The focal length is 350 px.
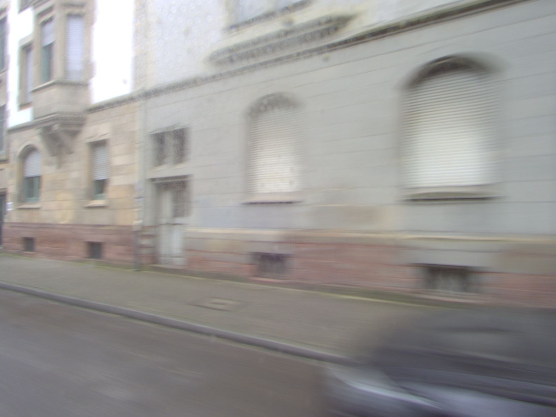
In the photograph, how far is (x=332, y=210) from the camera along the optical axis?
22.1ft

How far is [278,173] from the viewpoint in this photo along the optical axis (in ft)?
24.8

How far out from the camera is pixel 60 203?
11459 millimetres

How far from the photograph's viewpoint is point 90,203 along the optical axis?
10.7 metres

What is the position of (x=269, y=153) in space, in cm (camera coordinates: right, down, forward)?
(-19, -117, 770)

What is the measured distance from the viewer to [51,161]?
464 inches

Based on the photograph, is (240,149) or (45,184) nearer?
(240,149)

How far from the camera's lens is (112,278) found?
8.32 metres

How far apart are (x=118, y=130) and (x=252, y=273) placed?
5952 millimetres

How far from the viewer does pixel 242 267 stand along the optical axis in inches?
301

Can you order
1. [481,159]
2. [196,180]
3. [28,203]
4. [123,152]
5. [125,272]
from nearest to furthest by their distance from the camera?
[481,159]
[196,180]
[125,272]
[123,152]
[28,203]

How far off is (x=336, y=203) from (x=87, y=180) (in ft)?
27.0

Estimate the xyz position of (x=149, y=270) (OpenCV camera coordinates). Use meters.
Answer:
(-3.43, 1.58, 9.13)

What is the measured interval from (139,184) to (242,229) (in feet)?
11.6

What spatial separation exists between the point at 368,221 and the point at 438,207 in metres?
1.16

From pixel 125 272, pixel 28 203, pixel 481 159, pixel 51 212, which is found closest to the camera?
pixel 481 159

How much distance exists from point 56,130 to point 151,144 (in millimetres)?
3976

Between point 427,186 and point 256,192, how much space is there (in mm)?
3507

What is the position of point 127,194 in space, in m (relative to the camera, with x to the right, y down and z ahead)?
(-4.27, -0.39, 9.75)

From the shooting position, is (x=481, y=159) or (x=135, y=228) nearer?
(x=481, y=159)

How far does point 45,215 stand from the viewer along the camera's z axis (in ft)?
39.0

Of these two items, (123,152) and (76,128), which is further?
(76,128)

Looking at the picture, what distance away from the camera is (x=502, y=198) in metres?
5.41
